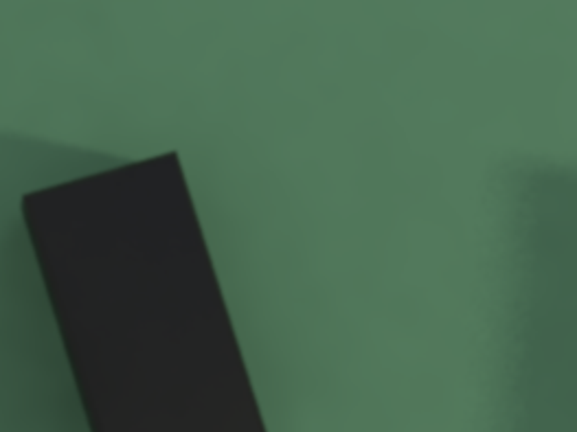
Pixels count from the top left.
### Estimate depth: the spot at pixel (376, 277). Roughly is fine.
10 inches

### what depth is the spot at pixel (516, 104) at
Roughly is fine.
10 inches

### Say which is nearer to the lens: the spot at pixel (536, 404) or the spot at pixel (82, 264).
the spot at pixel (82, 264)

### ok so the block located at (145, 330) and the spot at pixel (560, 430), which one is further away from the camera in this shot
the spot at pixel (560, 430)

